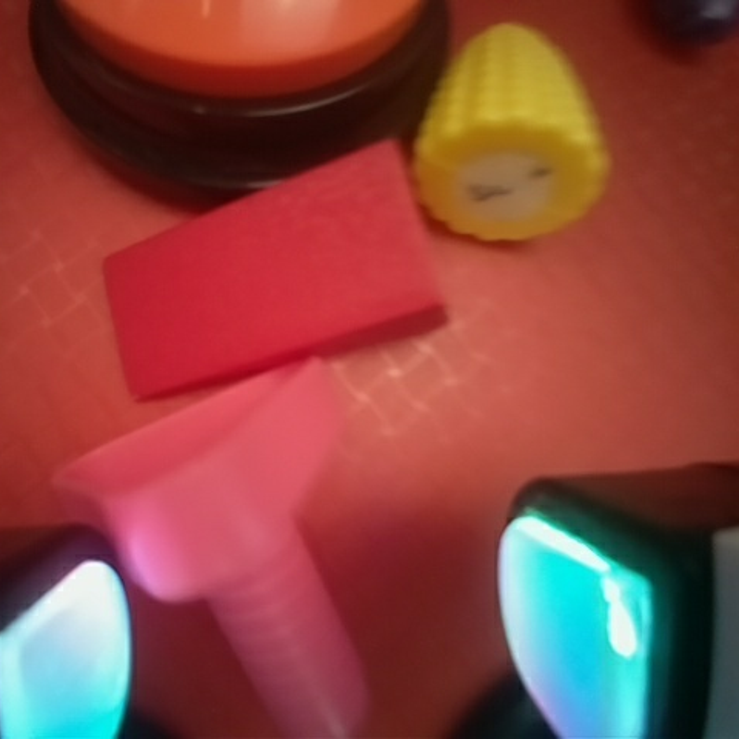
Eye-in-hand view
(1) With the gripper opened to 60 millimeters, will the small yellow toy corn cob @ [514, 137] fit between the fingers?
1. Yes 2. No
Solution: 1
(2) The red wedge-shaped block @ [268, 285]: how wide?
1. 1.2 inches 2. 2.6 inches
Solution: 1
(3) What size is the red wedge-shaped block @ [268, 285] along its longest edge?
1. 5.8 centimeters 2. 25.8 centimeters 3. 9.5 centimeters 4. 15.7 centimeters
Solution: 1
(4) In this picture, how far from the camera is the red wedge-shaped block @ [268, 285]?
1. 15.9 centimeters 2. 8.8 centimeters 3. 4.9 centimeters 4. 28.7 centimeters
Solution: 2
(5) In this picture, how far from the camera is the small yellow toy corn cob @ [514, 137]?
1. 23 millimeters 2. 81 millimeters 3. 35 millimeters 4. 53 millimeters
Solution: 2
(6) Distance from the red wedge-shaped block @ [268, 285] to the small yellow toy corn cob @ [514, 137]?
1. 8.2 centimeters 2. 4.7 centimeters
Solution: 2
